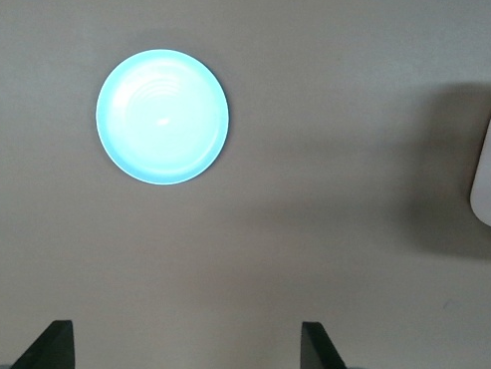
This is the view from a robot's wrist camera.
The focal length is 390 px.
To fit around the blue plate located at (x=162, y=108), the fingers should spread 18.5 cm.
